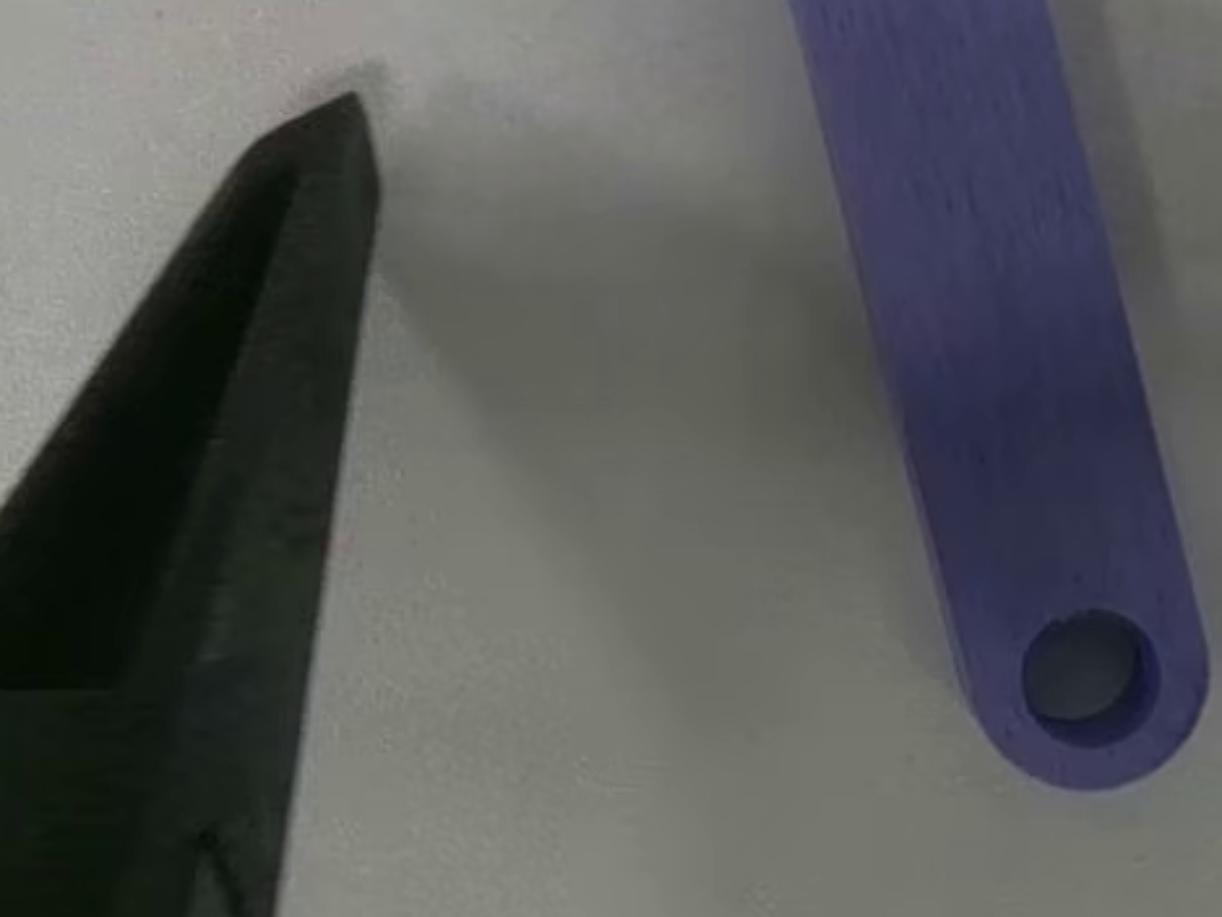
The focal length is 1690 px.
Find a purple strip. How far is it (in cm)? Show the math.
Position in the image: (970, 194)
Edge pixels: (847, 233), (1092, 171)
Span in the image = sqrt((1092 - 847)^2 + (233 - 171)^2) = 253 px
Real span: about 1.9 cm
Depth = focal length * real span / span in the image = 1690 * 1.9 / 253 = 12.7 cm
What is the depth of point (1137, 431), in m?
0.123
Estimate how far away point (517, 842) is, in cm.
12.9
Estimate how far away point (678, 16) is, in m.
0.130
